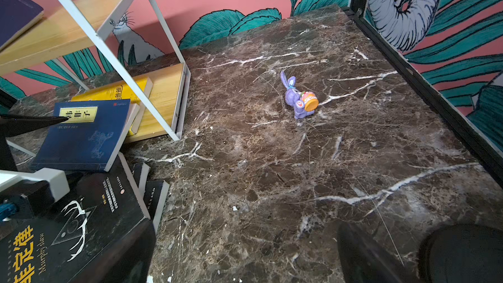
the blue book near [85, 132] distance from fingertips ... 39 cm
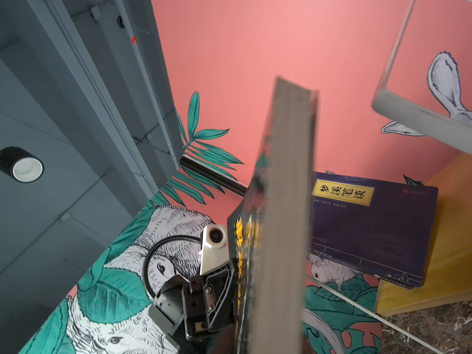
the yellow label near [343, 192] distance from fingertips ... 30 cm
